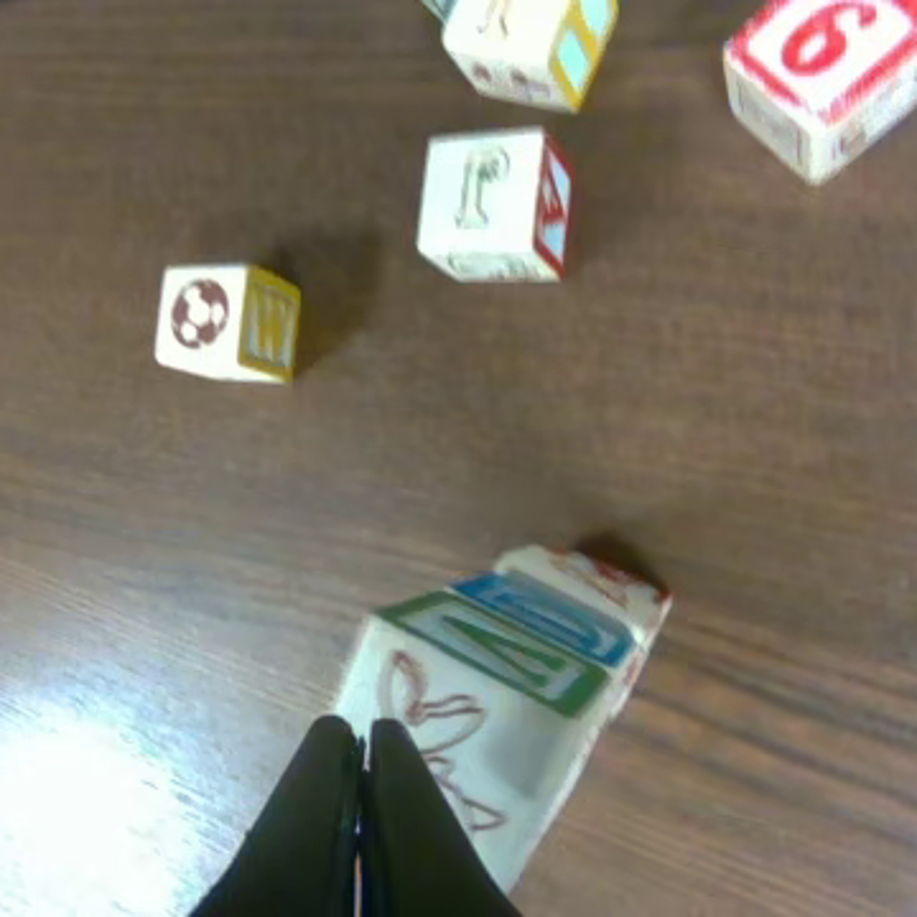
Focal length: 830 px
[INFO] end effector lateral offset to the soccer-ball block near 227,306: 0.04 m to the left
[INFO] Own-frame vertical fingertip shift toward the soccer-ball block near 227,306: Up
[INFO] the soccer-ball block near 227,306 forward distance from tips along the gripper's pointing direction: 0.16 m
